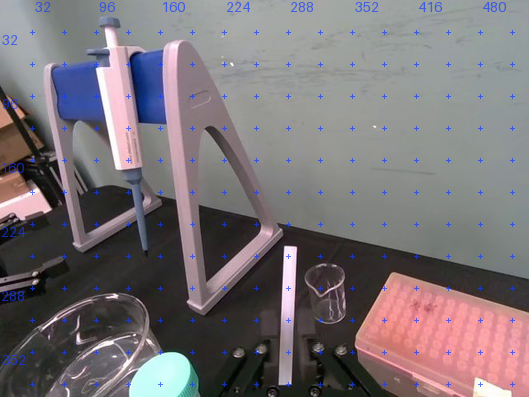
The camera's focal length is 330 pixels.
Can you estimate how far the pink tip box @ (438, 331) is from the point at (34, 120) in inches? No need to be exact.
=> 73 inches
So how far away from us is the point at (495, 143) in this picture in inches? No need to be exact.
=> 20 inches
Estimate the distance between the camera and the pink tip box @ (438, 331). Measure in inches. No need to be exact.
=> 10 inches
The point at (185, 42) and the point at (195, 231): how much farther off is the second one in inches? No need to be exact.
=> 2 inches
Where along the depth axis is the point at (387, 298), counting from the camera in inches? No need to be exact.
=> 11 inches
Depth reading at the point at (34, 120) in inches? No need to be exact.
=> 61 inches
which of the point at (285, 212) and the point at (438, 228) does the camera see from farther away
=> the point at (285, 212)
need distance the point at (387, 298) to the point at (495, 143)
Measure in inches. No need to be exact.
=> 15 inches
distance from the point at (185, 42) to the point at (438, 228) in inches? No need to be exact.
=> 23 inches
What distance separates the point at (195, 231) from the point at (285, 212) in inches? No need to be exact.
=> 22 inches
